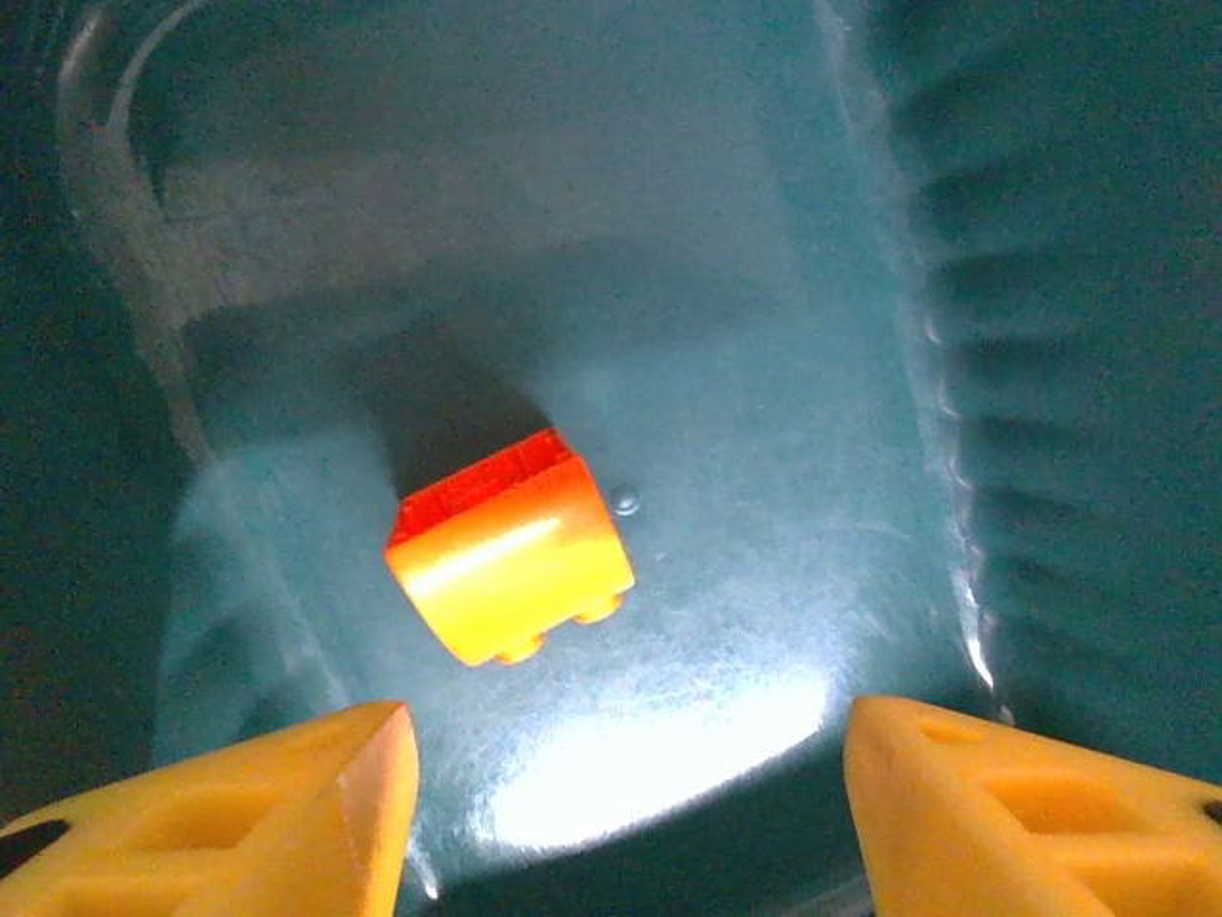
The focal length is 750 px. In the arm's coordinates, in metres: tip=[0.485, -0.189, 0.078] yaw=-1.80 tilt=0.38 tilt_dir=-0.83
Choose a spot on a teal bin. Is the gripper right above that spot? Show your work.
Teal bin: pixel (850, 276)
Where the gripper would land: (582, 628)
Gap right in the picture ≈ 0.056 m
Gap up in the picture ≈ 0.061 m
Picture right, in the arm's axes = (cos(yaw), sin(yaw)) = (cos(-1.80), sin(-1.80)) = (-0.227, -0.974)
Picture up, in the arm's axes = (-sin(yaw), cos(yaw)) = (0.974, -0.227)
Move = gap right * picture right + gap up * picture up = 0.056 * (-0.227, -0.974) + 0.061 * (0.974, -0.227) = (0.047, -0.068) m
Goal = tip + move = (0.485, -0.189) + (0.047, -0.068) = (0.532, -0.257) m
Length of the move = sqrt(0.047^2 + (-0.068)^2) = 0.083 m
Lined up (within 0.02 m)? 0.083 >= 0.02, so no
